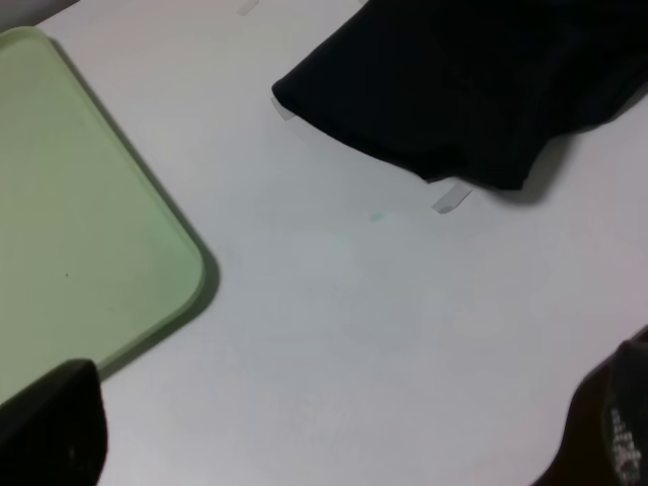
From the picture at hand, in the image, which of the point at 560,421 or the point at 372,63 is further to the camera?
the point at 372,63

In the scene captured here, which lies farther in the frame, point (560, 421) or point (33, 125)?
point (33, 125)

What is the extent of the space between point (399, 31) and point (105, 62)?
274mm

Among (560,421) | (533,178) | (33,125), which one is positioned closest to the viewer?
(560,421)

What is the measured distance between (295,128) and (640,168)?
0.245m

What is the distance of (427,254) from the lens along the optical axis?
15.93 inches

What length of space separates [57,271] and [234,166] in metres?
0.150

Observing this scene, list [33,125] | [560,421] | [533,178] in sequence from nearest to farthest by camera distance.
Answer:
1. [560,421]
2. [533,178]
3. [33,125]

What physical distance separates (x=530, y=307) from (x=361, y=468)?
138 mm

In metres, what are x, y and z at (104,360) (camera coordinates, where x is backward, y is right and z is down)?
(-0.400, -0.140, 0.078)

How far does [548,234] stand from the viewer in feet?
1.300

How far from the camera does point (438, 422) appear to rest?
1.147 ft

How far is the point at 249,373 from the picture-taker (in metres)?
0.386

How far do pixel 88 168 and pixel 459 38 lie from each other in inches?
12.00

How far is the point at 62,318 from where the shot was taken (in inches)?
16.88

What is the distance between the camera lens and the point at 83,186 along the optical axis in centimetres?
48.8

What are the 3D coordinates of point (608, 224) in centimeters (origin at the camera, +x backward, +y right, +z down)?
(-39.3, 18.0, -1.0)

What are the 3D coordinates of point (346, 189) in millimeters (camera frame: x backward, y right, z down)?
(-443, 17, -36)

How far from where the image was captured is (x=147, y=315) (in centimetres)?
41.7

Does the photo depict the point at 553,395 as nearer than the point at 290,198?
Yes

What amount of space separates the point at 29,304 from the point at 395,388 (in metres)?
0.265

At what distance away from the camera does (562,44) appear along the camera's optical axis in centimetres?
44.7

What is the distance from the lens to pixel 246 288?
1.370ft
